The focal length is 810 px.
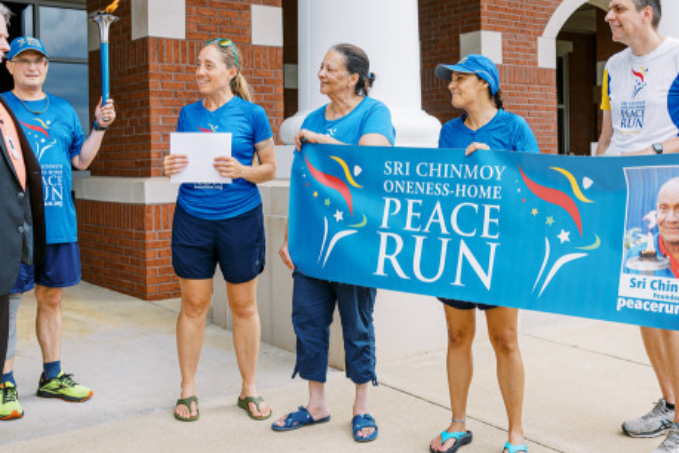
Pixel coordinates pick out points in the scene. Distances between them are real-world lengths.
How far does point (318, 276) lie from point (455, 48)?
706cm

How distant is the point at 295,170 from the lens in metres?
4.21

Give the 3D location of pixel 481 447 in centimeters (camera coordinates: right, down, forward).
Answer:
(64, 101, 375)

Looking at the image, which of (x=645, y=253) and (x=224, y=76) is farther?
(x=224, y=76)

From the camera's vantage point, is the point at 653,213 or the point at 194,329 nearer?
the point at 653,213

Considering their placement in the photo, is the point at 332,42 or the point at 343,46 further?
the point at 332,42

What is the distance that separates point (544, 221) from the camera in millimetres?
3395

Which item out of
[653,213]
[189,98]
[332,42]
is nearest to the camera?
[653,213]

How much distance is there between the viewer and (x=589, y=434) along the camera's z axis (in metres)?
3.93

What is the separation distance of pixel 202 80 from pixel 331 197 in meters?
0.85

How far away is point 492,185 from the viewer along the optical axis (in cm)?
352

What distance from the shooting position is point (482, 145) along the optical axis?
11.4ft

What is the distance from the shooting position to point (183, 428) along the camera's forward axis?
4010 mm

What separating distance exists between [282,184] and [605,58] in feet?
34.6

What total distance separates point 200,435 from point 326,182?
4.48 feet

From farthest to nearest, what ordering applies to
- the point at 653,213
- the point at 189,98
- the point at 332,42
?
the point at 189,98
the point at 332,42
the point at 653,213

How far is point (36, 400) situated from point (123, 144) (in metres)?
3.67

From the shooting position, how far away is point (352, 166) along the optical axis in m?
3.94

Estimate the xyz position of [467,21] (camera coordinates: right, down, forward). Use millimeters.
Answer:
(1623, -2604, 10232)

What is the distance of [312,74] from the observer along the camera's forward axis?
5.43m

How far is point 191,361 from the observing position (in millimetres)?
4155

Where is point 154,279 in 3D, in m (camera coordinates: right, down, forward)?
(-1.65, 0.47, 7.26)

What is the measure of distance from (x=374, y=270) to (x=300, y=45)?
2280 mm
